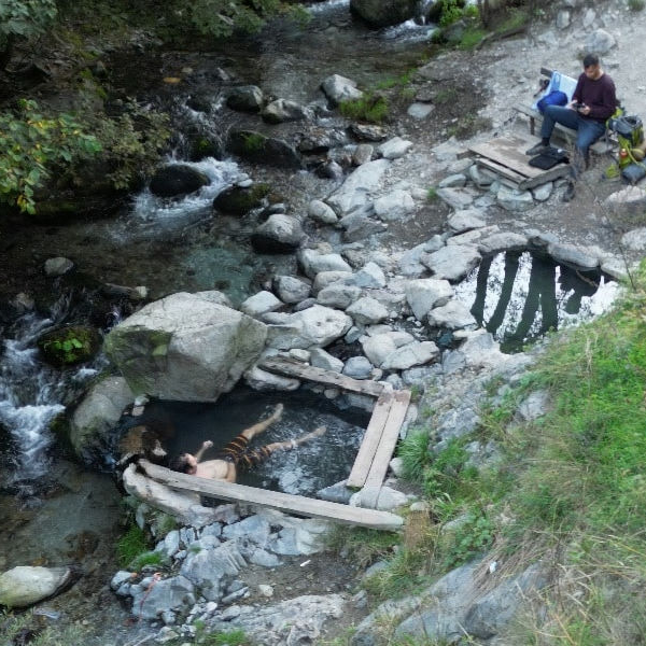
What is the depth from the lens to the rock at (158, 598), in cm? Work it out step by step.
Opposite edges: (132, 598), (194, 599)
Real size across the view ≈ 35.7 cm
Apparent size = √((194 − 132)² + (599 − 598)²) = 62 px
Focal length ≈ 1260 px
Depth = focal length × real size ÷ apparent size = 1260 × 35.7 ÷ 62 = 725.5 cm
